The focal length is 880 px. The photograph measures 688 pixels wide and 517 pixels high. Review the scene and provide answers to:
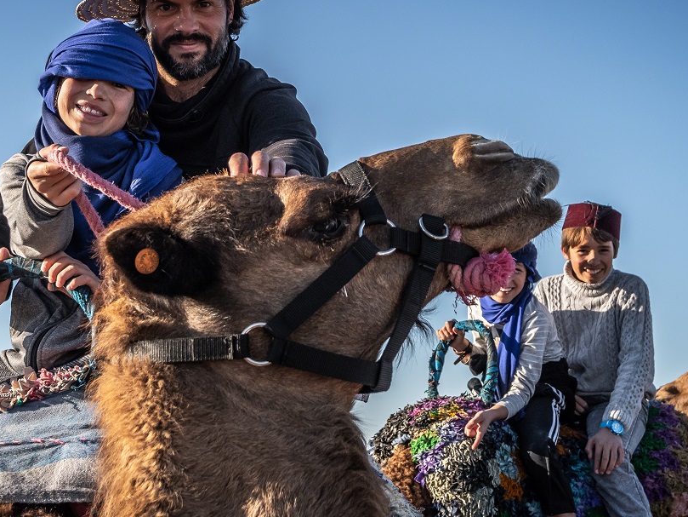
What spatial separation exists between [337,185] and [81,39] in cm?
140

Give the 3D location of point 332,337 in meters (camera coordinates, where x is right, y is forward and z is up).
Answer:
(-0.04, 2.89, -0.26)

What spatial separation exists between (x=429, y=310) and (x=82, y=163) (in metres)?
1.51

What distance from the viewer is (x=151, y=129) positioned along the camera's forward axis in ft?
13.4

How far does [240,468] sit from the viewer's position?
2.63m

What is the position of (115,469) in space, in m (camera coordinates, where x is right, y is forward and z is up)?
(-0.71, 2.71, -0.66)

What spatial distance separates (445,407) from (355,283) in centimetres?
289

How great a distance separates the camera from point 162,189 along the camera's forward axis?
3.68 meters

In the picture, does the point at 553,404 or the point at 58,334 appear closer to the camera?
the point at 58,334

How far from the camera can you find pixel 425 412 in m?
5.67

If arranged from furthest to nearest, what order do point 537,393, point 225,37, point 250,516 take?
1. point 537,393
2. point 225,37
3. point 250,516

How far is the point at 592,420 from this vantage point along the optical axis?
614cm

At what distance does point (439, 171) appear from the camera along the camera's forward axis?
10.4 ft

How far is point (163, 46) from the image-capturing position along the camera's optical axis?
464cm

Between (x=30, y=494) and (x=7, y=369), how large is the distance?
1025 mm

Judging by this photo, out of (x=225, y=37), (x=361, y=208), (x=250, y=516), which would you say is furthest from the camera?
(x=225, y=37)

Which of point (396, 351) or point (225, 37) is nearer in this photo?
point (396, 351)

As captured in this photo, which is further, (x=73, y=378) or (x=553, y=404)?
(x=553, y=404)

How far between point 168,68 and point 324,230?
80.9 inches

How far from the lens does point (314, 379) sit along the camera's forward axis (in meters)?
2.86

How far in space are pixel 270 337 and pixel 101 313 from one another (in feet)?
2.16

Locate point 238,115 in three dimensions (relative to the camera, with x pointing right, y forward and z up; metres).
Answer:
(-0.54, 4.42, 0.73)

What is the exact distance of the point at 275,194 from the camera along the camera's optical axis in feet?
9.78
